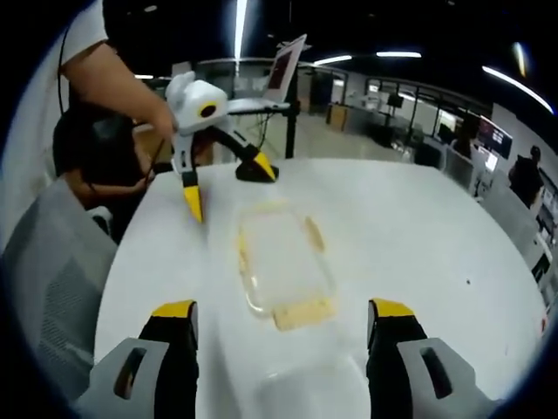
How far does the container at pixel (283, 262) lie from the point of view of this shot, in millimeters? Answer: 238 millimeters
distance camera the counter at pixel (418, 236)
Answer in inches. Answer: 11.4 inches
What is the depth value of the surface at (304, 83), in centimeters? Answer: 443.6 centimeters
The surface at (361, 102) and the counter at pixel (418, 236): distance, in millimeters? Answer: 5363 millimeters
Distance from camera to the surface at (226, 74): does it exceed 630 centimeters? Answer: Nope
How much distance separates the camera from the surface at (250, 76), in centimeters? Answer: 426.9 centimeters
